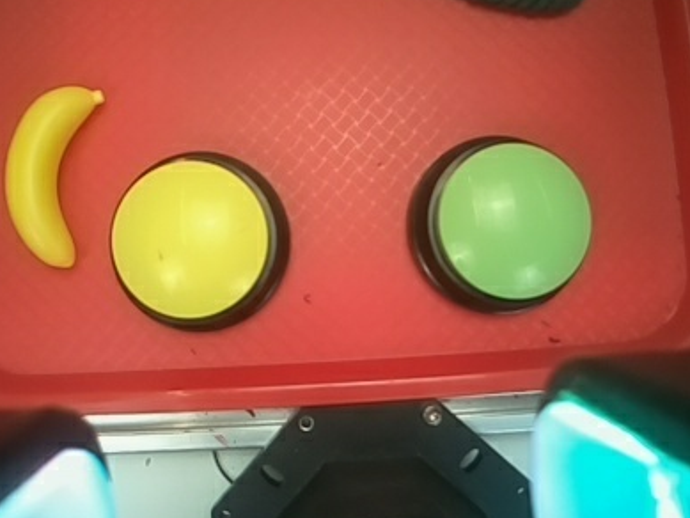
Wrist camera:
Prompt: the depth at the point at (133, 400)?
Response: 10.9 in

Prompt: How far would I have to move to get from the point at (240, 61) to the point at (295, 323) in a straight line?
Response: 5.4 in

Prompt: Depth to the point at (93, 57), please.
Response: 11.5 in

